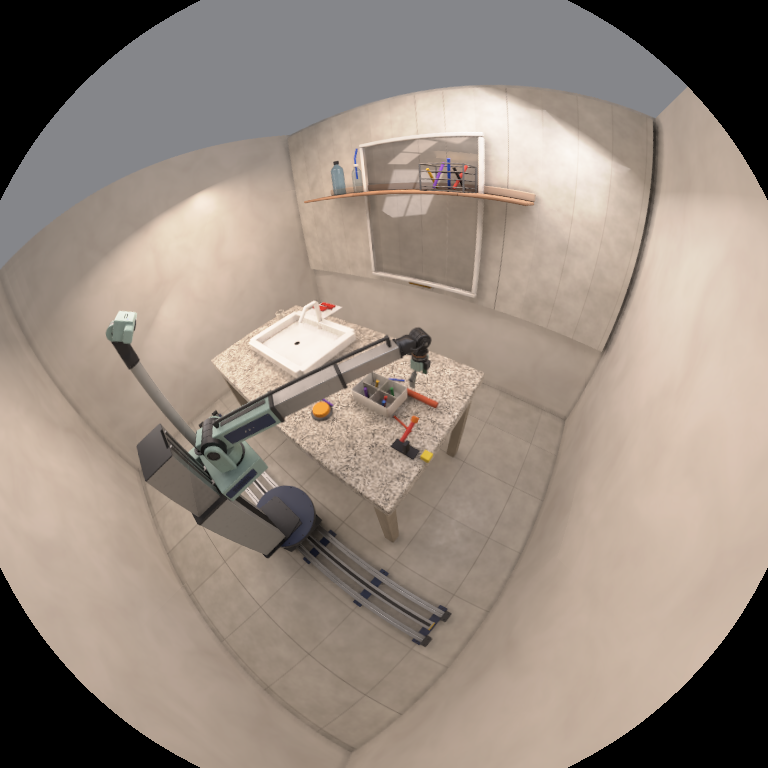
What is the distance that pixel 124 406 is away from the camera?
1.580m

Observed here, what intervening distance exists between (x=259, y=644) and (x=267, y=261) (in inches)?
135.48

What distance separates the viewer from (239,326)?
2.476 m

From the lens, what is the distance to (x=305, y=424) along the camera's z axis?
116.9 centimetres

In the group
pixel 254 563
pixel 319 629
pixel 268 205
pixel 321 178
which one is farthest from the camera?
pixel 268 205

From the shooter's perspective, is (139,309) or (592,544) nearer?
(592,544)

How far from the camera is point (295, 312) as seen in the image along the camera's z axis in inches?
74.48

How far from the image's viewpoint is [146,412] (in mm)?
1817

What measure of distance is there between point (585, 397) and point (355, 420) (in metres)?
1.794

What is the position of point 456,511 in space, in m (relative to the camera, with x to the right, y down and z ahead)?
(0.504, 0.887, 1.584)

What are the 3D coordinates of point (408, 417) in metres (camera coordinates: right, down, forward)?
(0.112, 0.153, 1.158)

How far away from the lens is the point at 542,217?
3.816ft

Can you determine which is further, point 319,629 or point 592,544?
point 319,629

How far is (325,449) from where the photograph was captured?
1.064 meters

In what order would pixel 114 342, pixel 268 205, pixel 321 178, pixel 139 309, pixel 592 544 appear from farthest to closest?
1. pixel 268 205
2. pixel 321 178
3. pixel 139 309
4. pixel 592 544
5. pixel 114 342

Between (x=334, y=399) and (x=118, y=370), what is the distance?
2219mm

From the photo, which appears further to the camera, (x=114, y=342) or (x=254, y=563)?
(x=254, y=563)

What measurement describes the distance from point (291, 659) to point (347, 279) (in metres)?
3.471

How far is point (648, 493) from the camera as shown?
421 millimetres

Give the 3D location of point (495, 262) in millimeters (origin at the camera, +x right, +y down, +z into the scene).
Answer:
(803, -875, 1584)

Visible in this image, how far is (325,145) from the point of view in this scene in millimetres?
1614

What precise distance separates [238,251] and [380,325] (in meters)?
1.789

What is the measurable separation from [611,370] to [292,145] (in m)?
3.488
